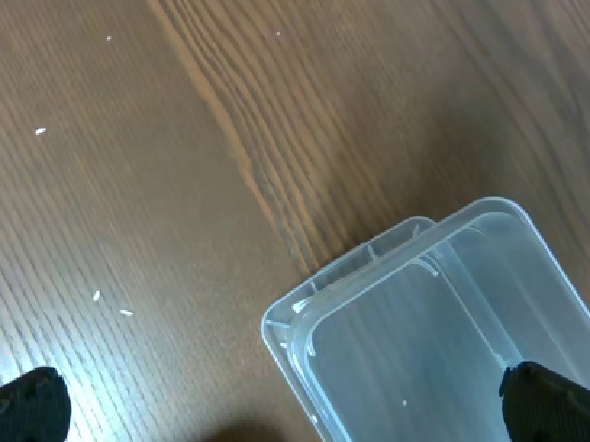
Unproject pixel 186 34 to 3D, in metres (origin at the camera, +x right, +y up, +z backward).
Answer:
(-0.076, 0.131, -0.327)

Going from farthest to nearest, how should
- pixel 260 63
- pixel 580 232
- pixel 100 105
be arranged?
1. pixel 580 232
2. pixel 260 63
3. pixel 100 105

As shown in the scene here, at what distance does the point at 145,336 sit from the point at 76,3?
230 mm

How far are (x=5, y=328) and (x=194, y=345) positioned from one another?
4.52 inches

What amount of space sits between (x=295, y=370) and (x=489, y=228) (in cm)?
14.8

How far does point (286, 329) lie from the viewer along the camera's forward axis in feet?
1.003

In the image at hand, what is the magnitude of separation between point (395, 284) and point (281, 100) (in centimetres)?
14.9

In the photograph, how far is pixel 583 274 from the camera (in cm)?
35.2

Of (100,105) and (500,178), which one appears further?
(500,178)

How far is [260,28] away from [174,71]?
0.070m

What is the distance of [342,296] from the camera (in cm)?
31.0

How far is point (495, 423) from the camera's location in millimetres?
318

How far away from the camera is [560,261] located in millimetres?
350

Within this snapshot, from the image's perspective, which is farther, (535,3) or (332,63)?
(535,3)

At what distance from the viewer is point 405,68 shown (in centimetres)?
35.2

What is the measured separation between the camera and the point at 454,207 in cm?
34.1

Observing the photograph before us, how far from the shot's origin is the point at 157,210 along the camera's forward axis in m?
0.305

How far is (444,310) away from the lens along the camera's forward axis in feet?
1.062

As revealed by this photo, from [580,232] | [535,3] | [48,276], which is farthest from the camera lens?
[535,3]

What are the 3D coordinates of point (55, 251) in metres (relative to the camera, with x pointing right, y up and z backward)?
(-0.151, -0.019, -0.290)

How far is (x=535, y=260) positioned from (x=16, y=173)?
309 mm

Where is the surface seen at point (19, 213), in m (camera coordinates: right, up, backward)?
(-0.174, 0.005, -0.290)
